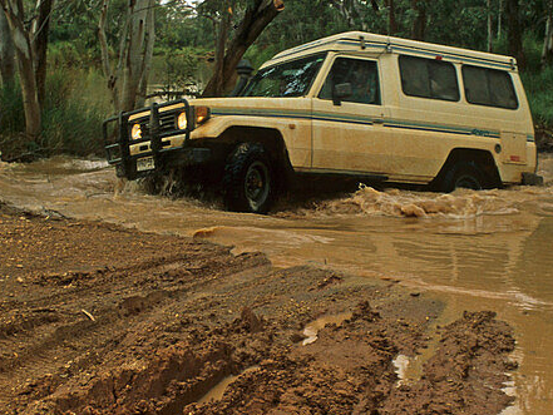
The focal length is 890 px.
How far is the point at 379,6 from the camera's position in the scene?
83.5 feet

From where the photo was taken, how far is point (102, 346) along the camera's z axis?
4.08m

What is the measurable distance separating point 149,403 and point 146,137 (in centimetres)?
636

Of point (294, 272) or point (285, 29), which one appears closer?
point (294, 272)

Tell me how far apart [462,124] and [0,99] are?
24.6 ft

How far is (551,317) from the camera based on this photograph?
538cm

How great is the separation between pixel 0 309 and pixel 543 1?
24785 millimetres

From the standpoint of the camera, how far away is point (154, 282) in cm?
559

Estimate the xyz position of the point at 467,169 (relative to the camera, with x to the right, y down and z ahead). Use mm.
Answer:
(2341, -472, 11156)

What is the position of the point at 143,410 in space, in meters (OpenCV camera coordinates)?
(-0.50, 0.75, 3.28)

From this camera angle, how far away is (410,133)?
1045 cm

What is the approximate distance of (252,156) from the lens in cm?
932

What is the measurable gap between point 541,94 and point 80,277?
19158mm

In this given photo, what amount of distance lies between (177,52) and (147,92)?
12.4 ft

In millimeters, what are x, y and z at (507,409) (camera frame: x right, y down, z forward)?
(952, 837, 3785)

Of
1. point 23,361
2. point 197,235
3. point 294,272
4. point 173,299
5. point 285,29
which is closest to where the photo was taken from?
point 23,361

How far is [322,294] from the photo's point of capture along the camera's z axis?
5674 millimetres

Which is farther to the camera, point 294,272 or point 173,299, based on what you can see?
point 294,272

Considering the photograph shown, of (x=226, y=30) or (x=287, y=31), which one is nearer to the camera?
(x=226, y=30)

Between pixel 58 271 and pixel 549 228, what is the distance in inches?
219

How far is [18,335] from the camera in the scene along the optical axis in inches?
162

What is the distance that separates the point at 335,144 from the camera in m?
9.80

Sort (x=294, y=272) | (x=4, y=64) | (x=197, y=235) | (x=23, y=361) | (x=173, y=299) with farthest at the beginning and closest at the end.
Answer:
1. (x=4, y=64)
2. (x=197, y=235)
3. (x=294, y=272)
4. (x=173, y=299)
5. (x=23, y=361)
